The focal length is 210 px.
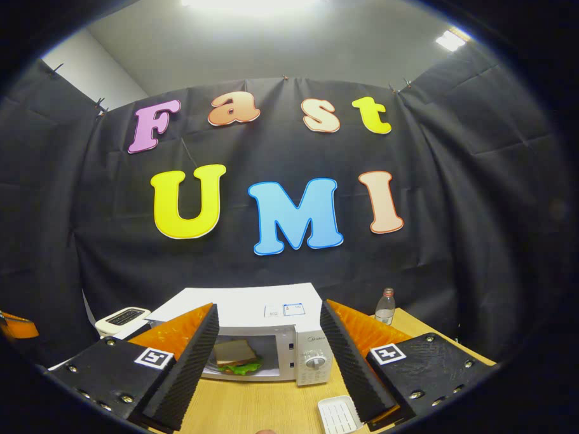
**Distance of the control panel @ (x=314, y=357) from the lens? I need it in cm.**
About 32.5 centimetres

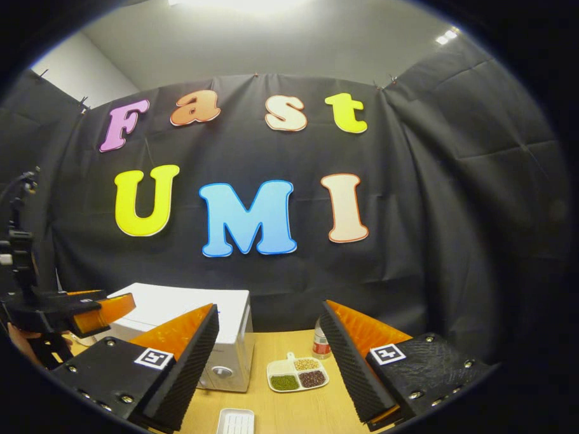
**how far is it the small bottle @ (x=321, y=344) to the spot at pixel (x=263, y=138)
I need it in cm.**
About 86.7 centimetres

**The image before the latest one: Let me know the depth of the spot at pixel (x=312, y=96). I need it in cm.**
About 88.8 centimetres

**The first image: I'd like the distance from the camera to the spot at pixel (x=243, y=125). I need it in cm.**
About 79.9 centimetres

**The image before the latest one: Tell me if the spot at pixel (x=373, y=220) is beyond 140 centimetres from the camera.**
No

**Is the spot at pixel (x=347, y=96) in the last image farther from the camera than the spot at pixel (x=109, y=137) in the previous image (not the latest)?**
Yes

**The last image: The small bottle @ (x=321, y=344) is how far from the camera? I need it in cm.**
About 46.2 centimetres

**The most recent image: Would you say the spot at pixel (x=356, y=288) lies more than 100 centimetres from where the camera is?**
No

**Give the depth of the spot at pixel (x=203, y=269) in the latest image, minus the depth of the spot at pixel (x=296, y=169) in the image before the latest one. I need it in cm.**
-11.2 centimetres

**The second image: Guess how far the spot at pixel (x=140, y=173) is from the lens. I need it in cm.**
About 67.0 centimetres

